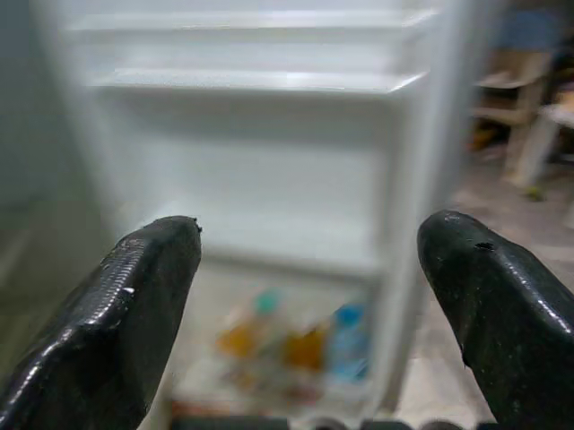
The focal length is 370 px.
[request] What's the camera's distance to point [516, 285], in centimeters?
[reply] Approx. 6.6 cm.
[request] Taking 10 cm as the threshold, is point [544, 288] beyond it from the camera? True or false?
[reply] False.
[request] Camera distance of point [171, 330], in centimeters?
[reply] Approx. 7.4 cm.
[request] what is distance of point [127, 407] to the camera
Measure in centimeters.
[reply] Approx. 6.5 cm.
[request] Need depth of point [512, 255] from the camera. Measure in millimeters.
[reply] Approx. 71 mm.
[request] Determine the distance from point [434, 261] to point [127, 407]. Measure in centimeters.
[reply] Approx. 7.4 cm.
